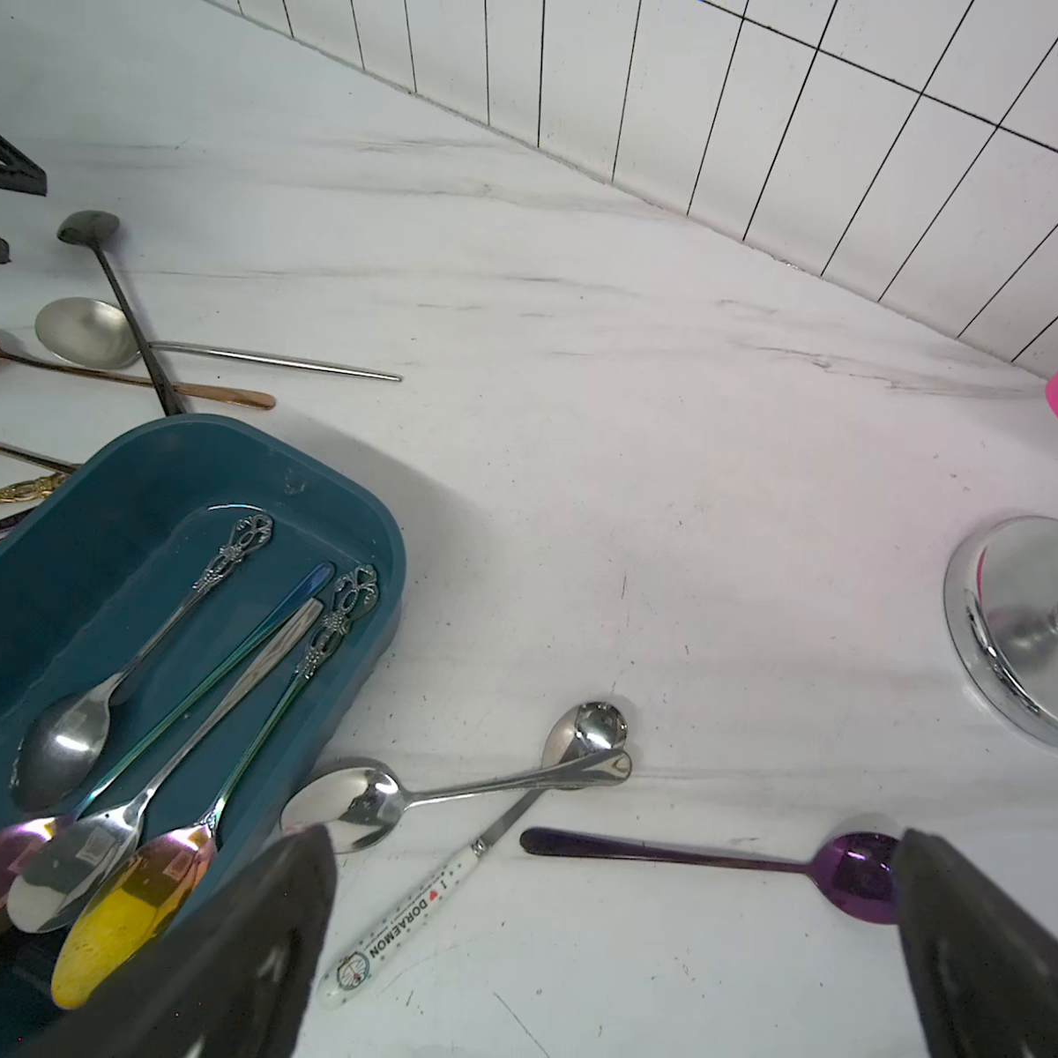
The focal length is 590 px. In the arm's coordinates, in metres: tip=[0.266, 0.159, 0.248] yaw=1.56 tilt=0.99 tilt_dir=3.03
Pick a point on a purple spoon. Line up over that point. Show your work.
Purple spoon: at (845, 868)
Going straight down, the gripper lands at: (542, 881)
Gap right in the image ≈ 0.154 m
Gap up in the image ≈ 0.008 m
Image right, in the arm's axes = (cos(yaw), sin(yaw)) = (cos(1.56), sin(1.56)) = (0.011, 1.000)
Image up, in the arm's axes = (-sin(yaw), cos(yaw)) = (-1.000, 0.011)
Move = gap right · image right + gap up · image up = 0.154 · (0.011, 1.000) + 0.008 · (-1.000, 0.011) = (-0.006, 0.154) m
Target = tip + move = (0.266, 0.159) + (-0.006, 0.154) = (0.260, 0.313) m
Length of the move = √((-0.006)² + 0.154²) = 0.154 m
Lined up before the move (within 0.02 m)? 0.154 ≥ 0.02, so no
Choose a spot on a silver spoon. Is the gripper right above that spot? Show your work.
Silver spoon: at (63, 740)
Going straight down, the gripper lands at: (542, 881)
Gap right in the image ≈ -0.231 m
Gap up in the image ≈ 0.051 m
Image right, in the arm's axes = (cos(yaw), sin(yaw)) = (cos(1.56), sin(1.56)) = (0.011, 1.000)
Image up, in the arm's axes = (-sin(yaw), cos(yaw)) = (-1.000, 0.011)
Move = gap right · image right + gap up · image up = -0.231 · (0.011, 1.000) + 0.051 · (-1.000, 0.011) = (-0.054, -0.230) m
Target = tip + move = (0.266, 0.159) + (-0.054, -0.230) = (0.212, -0.071) m
Length of the move = √((-0.054)² + (-0.230)²) = 0.236 m
Lined up (within 0.02 m)? 0.236 ≥ 0.02, so no
